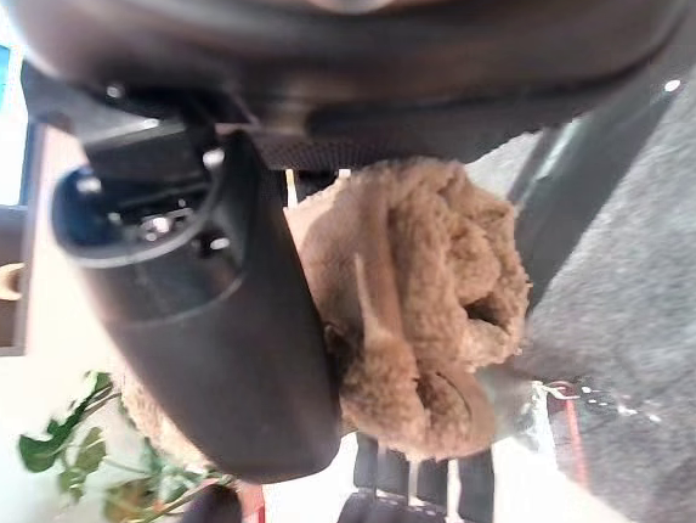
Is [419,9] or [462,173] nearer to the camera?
[419,9]

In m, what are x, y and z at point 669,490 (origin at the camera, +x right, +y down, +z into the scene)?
(0.394, 0.281, 0.449)

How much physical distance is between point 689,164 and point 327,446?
60.4cm

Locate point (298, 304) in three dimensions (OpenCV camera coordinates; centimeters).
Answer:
(-0.9, 0.8, 6.8)

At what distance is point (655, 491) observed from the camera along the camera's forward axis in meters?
0.462

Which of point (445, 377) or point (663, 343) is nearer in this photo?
point (445, 377)

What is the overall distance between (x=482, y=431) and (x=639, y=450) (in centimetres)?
54.9

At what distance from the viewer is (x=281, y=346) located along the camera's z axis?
0.066 meters

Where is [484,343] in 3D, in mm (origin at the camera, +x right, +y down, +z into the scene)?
(31, 19, 85)

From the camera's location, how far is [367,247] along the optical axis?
0.075m

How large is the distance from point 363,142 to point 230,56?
0.027 m

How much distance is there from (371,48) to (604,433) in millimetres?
641

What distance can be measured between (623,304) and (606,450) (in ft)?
0.663

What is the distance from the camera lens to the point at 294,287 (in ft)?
0.219

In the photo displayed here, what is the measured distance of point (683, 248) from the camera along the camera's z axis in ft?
1.534

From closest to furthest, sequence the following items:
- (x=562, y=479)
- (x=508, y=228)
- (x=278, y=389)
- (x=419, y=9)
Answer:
1. (x=419, y=9)
2. (x=278, y=389)
3. (x=508, y=228)
4. (x=562, y=479)

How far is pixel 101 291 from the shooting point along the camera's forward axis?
53 millimetres

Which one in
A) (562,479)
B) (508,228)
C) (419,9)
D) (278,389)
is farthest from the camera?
(562,479)

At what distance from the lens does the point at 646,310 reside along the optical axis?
0.489m

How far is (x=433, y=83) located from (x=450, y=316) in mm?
46

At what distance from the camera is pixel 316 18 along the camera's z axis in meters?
0.042

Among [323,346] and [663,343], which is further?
[663,343]

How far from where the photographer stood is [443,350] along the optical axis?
8.0 cm
